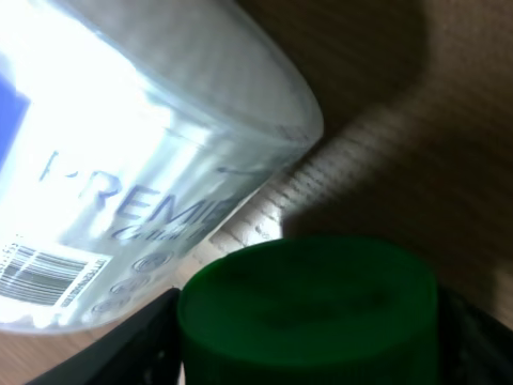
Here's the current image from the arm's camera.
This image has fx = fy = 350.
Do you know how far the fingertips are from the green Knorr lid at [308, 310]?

Around 1.5 centimetres.

